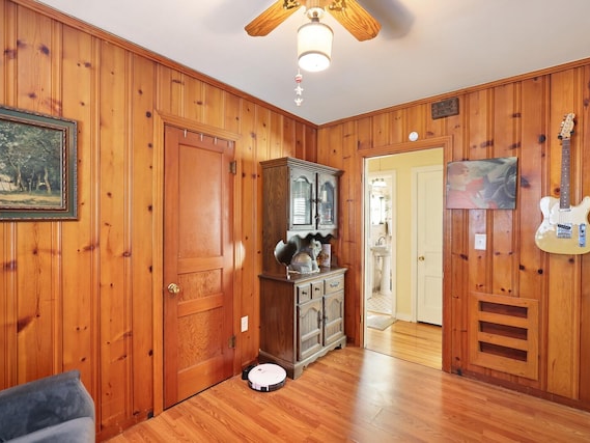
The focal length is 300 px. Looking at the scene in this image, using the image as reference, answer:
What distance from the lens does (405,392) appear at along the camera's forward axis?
8.04 ft

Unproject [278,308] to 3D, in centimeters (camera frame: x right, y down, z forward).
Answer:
(-15, 82, 286)

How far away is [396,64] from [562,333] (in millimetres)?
2419

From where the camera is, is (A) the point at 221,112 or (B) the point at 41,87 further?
(A) the point at 221,112

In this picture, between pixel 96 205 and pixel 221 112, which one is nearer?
pixel 96 205

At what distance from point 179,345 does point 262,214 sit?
4.44 ft

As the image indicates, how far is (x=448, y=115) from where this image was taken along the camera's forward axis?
9.10 ft

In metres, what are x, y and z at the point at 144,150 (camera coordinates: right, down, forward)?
(-1.06, -0.50, 2.20)

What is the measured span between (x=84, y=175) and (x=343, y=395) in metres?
2.43

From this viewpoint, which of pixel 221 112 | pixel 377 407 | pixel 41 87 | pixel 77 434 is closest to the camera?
pixel 77 434

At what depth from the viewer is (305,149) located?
3643mm

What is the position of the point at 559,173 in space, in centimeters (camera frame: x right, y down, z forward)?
(204, -37, 225)

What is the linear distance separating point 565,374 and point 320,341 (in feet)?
6.48

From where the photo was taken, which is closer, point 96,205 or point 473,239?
point 96,205

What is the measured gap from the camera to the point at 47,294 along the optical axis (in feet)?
5.92

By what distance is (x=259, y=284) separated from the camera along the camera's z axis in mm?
3025

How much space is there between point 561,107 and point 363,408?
2749mm

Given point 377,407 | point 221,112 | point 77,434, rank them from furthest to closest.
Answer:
point 221,112 → point 377,407 → point 77,434

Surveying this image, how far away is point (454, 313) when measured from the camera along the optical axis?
2.74 metres

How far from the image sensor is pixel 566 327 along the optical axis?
2.23 meters

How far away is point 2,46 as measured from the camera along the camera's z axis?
1.66 m

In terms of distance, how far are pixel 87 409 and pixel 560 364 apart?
3132 mm

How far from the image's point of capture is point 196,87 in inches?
98.3
